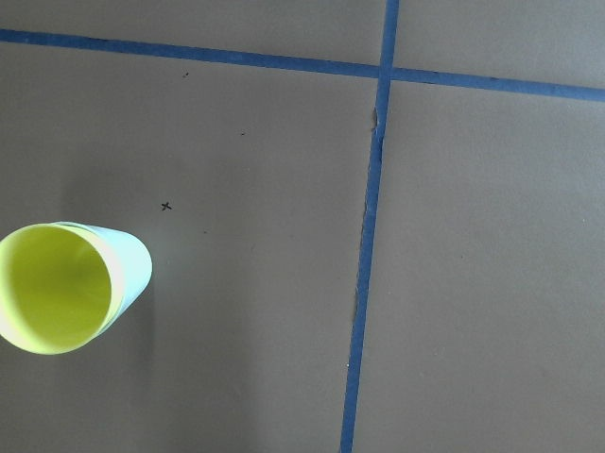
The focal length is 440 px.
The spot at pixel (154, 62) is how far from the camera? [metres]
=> 0.35 metres
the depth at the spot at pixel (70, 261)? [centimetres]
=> 33 centimetres
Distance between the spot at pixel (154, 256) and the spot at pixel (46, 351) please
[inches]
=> 4 inches
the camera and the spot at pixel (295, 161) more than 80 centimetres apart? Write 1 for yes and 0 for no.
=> 0
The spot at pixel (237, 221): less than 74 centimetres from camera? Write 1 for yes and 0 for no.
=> 1
